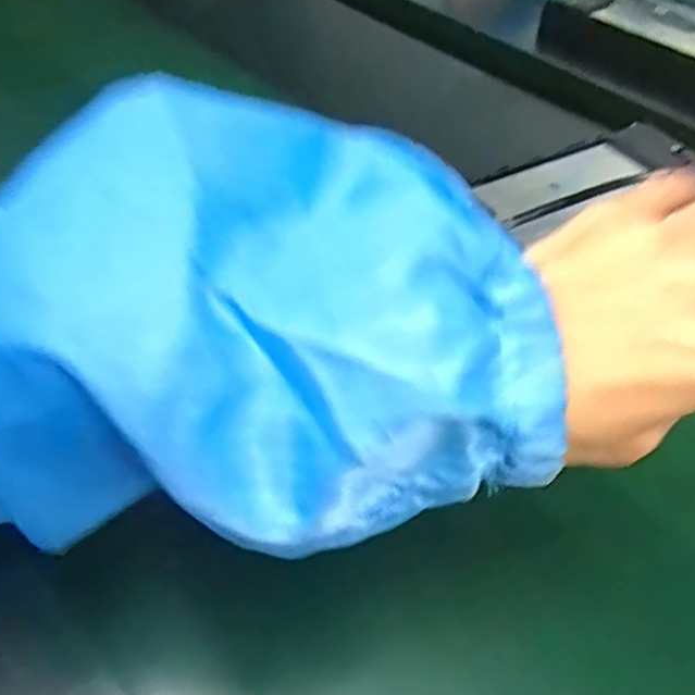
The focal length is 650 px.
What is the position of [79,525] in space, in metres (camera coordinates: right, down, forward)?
(-0.072, 0.049, 0.186)

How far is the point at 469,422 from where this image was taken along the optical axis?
144 millimetres

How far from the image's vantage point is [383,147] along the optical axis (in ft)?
0.565

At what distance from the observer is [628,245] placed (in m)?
0.160

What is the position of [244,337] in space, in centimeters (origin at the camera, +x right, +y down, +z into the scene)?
(-2.2, -0.2, 14.5)

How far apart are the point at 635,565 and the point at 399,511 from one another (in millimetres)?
750

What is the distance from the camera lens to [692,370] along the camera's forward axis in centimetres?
14.5

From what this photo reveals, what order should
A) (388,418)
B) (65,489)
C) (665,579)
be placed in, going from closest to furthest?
1. (388,418)
2. (65,489)
3. (665,579)

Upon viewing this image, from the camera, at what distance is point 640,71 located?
58.6 centimetres

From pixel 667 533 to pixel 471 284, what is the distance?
787 mm

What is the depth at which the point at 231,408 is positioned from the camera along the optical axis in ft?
0.471

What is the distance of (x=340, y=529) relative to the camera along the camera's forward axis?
0.159m

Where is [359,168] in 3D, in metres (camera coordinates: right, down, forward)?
(0.004, -0.047, 0.173)

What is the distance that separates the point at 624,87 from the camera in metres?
0.597

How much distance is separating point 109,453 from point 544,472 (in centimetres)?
10.7

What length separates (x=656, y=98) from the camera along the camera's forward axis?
0.575 metres

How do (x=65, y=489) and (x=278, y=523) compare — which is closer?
(x=278, y=523)

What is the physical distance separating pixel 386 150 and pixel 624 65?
1.780 ft

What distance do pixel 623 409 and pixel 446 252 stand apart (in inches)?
2.26

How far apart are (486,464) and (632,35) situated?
23.44 inches

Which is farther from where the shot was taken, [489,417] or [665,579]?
[665,579]

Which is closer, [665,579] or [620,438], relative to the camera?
[620,438]

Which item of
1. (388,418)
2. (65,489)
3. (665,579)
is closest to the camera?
(388,418)
